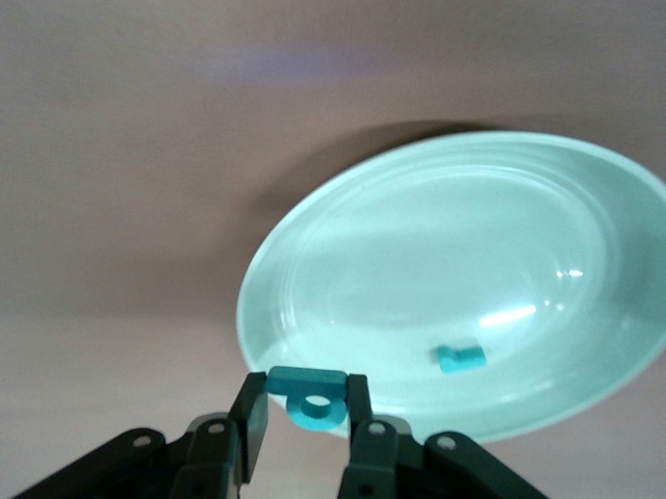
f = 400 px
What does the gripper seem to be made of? Black plastic or metal, with metal screws
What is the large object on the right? A pale blue-green oval plate
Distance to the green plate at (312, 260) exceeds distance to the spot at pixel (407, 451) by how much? 0.072 m, approximately.
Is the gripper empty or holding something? Holding something
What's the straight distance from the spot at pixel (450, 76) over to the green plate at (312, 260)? approx 0.094 m
